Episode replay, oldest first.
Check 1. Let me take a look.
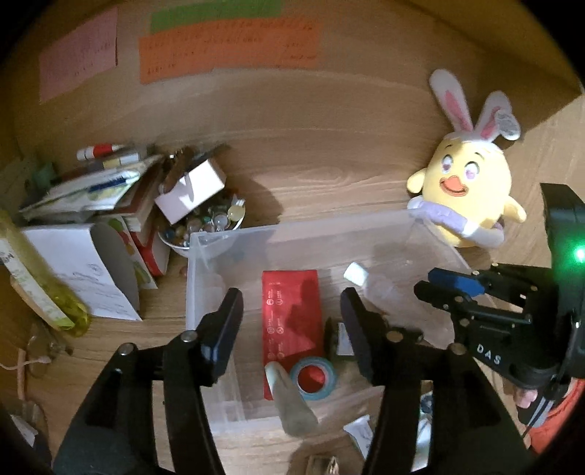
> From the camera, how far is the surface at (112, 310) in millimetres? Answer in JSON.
{"estimate_mm": 184}
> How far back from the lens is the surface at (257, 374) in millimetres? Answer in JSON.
{"estimate_mm": 174}
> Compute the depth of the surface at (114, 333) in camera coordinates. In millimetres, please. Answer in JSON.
{"estimate_mm": 178}
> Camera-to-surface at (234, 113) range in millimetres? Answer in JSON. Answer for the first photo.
{"estimate_mm": 231}
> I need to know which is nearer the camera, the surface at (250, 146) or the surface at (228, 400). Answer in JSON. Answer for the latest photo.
{"estimate": "surface at (228, 400)"}
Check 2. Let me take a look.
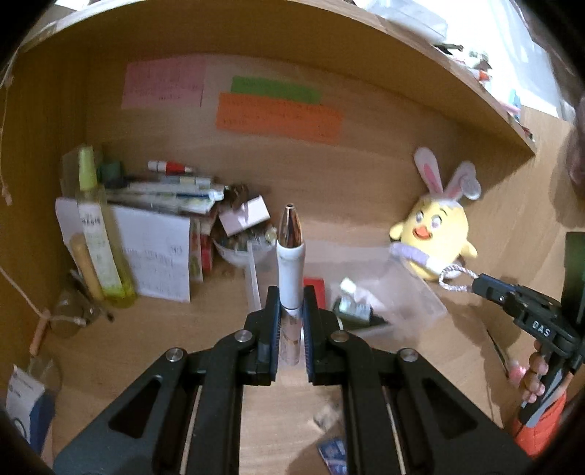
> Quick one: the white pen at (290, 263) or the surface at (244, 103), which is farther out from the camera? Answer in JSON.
{"estimate": "surface at (244, 103)"}
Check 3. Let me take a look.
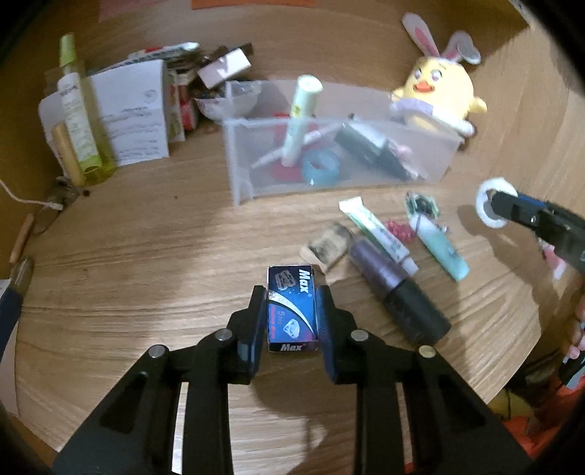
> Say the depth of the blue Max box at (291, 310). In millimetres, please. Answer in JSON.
{"estimate_mm": 117}
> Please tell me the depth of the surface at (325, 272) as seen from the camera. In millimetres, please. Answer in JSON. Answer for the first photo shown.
{"estimate_mm": 263}
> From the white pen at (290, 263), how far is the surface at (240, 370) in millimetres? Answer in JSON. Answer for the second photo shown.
{"estimate_mm": 44}
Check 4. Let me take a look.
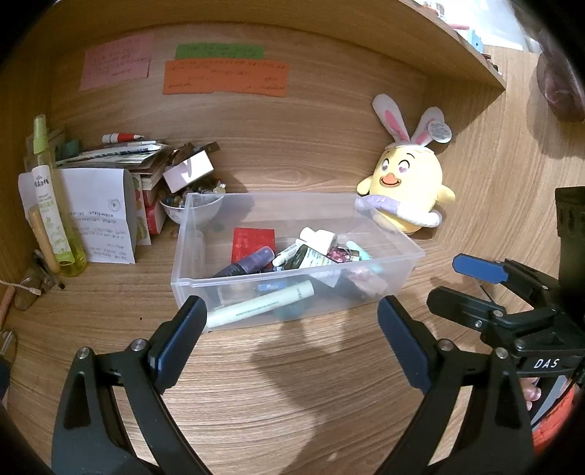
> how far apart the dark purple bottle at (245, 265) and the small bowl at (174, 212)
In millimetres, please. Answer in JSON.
{"estimate_mm": 147}
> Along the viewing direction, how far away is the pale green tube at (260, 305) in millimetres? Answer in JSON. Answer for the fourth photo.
{"estimate_mm": 190}
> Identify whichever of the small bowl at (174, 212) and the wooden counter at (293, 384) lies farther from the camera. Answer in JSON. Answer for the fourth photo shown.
{"estimate": "small bowl"}
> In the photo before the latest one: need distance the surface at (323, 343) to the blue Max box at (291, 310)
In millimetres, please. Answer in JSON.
{"estimate_mm": 33}
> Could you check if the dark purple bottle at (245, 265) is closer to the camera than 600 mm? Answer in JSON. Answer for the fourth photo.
{"estimate": true}
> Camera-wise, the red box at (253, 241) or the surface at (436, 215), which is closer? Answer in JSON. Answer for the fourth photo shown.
{"estimate": "red box at (253, 241)"}
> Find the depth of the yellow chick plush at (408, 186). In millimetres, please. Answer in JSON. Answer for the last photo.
{"estimate_mm": 345}
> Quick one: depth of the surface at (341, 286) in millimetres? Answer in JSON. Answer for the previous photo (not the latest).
{"estimate_mm": 148}
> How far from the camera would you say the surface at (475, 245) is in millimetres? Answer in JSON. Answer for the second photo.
{"estimate_mm": 372}
